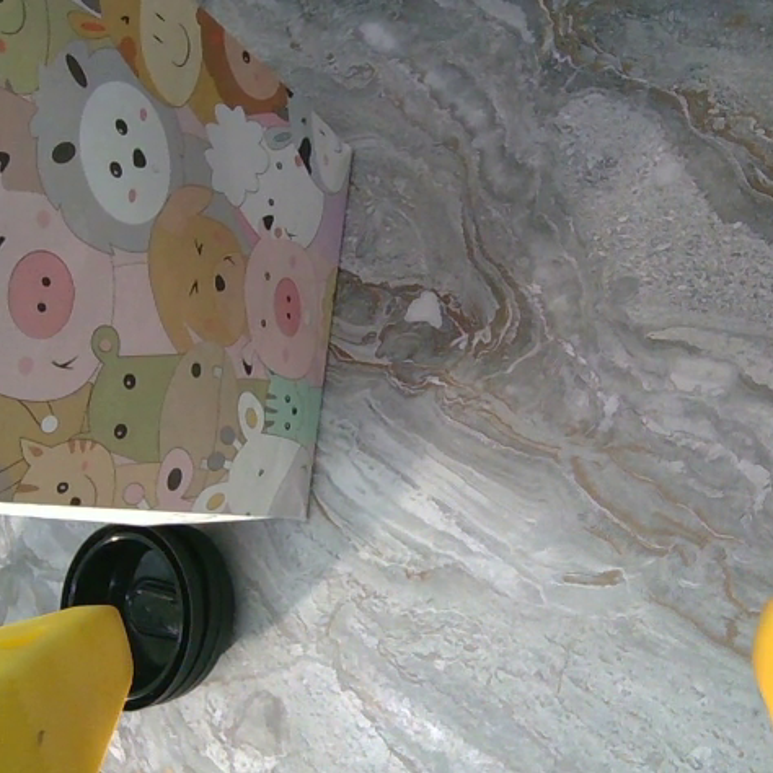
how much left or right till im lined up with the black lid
Left: 0.140 meters
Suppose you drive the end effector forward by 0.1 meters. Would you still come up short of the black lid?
Yep
